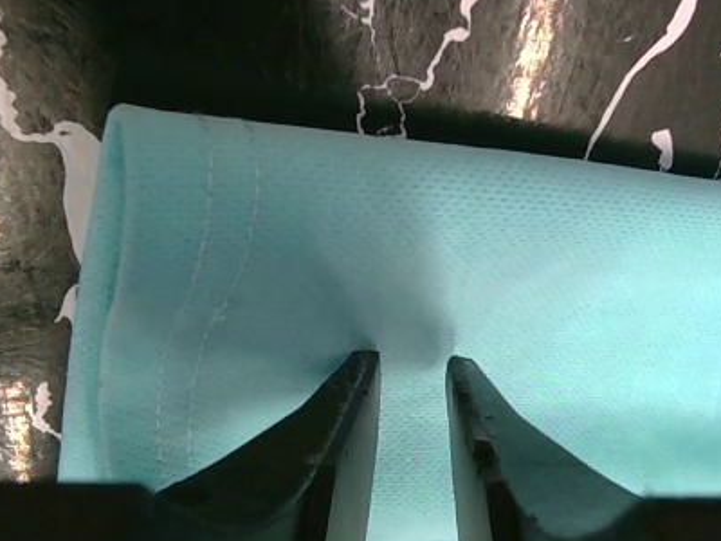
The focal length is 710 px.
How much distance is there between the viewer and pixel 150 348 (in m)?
0.130

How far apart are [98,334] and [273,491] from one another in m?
0.061

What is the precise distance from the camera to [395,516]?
18.9 cm

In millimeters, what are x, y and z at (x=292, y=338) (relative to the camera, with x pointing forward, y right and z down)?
(138, -13, 13)

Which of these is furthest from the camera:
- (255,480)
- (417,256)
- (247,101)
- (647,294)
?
(647,294)

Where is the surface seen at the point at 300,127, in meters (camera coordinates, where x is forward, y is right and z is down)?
(0.114, -0.009, -0.023)

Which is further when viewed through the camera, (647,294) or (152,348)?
(647,294)

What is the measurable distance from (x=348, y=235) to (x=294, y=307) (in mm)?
18

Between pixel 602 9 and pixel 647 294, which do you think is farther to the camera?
pixel 647 294

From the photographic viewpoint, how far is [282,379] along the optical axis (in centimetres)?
14.3

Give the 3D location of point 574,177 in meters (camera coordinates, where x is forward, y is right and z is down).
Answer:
(0.132, 0.041, -0.018)

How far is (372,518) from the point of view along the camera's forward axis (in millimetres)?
186

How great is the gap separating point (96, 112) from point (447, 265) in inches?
2.67

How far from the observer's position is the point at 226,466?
0.087 metres

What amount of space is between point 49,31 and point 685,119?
11.4 cm

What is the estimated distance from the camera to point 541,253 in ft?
0.467

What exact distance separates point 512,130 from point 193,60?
0.057 metres

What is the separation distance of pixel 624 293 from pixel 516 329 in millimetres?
27

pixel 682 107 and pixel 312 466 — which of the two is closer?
pixel 312 466

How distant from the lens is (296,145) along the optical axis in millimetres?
114

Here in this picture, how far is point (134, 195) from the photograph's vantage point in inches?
4.33

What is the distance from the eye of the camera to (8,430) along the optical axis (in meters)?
0.135

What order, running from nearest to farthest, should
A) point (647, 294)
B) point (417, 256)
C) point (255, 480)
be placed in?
point (255, 480) < point (417, 256) < point (647, 294)
